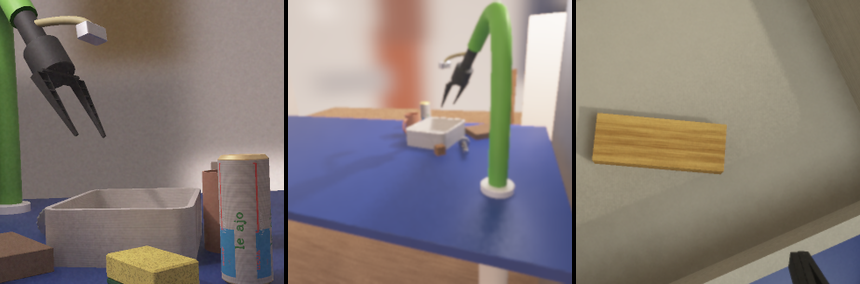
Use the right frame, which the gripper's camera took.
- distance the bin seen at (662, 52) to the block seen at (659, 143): 6.0 cm
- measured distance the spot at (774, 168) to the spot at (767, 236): 4.0 cm
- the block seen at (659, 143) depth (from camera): 29.9 cm
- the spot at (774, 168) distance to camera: 31.8 cm
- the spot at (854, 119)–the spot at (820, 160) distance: 3.4 cm
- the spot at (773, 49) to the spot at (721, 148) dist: 7.4 cm
